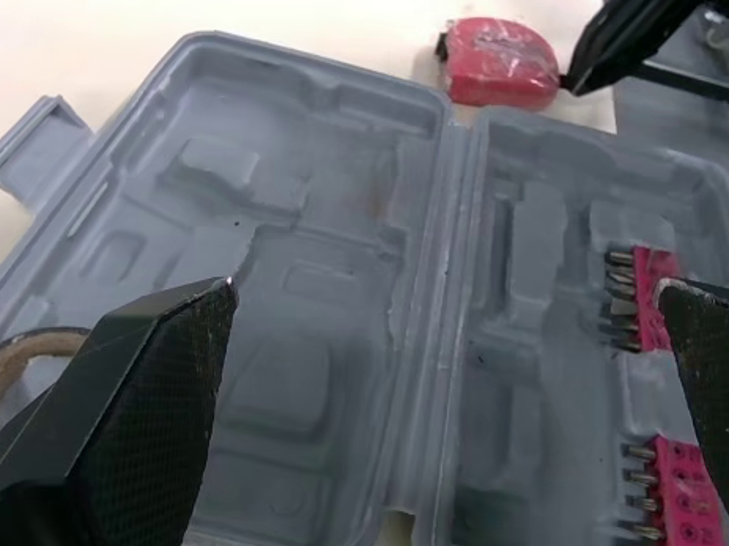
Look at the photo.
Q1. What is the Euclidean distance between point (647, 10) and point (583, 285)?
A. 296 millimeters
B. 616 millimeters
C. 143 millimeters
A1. C. 143 millimeters

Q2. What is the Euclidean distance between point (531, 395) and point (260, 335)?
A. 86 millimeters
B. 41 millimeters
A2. A. 86 millimeters

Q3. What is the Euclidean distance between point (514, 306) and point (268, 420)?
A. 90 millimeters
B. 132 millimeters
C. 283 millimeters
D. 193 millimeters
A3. A. 90 millimeters

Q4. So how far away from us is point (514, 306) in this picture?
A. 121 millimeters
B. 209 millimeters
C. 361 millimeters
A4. B. 209 millimeters

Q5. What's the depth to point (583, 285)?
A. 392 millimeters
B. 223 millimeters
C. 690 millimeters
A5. B. 223 millimeters

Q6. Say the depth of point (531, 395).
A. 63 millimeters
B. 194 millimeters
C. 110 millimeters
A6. B. 194 millimeters

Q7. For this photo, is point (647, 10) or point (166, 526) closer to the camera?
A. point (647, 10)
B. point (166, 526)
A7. B. point (166, 526)

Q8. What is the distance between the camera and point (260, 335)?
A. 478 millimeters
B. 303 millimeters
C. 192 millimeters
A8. C. 192 millimeters

